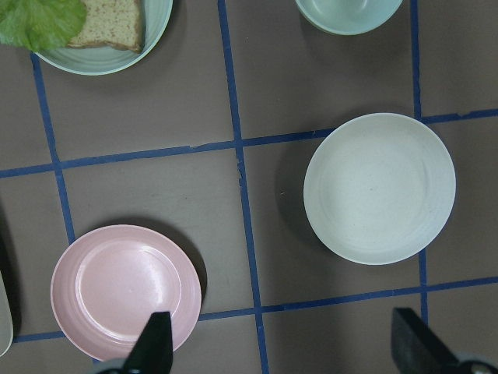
(1) Should the gripper go up or down in the onboard camera view so it's aimed squarely at the white plate at (379, 181)?
Solution: Up
(2) how far r the fingers from the pink plate at (123, 273)
Solution: 39.8 cm
(3) would 10 cm of forward travel leave the gripper short of the white plate at (379, 181)
(Y/N)
Solution: Y
